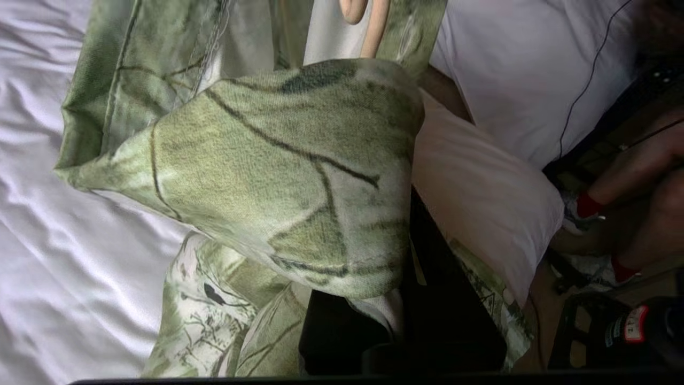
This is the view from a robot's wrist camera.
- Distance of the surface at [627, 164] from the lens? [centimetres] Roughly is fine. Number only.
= 111
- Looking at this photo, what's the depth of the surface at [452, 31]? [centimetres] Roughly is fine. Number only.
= 101
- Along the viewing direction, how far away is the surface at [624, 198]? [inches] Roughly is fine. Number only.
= 46
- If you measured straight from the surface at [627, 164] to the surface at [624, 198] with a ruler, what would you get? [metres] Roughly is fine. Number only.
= 0.13
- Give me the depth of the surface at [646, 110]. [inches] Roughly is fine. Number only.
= 40
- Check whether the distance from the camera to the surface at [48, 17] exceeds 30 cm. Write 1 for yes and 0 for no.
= 1
